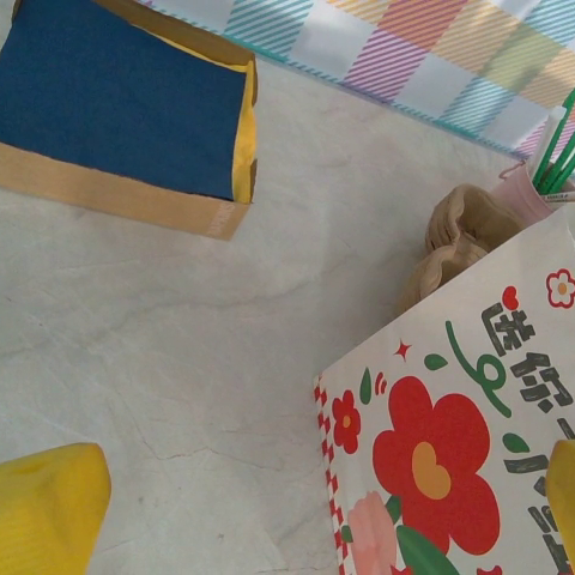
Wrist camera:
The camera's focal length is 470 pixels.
which direction should the robot hand go, and how much, to face the dark blue cloth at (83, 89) straight on
The offset is 20.4 centimetres left and 5.1 centimetres up.

find the forward offset of the dark blue cloth from the fingertips along the approach axis
Close to 36.4 centimetres.

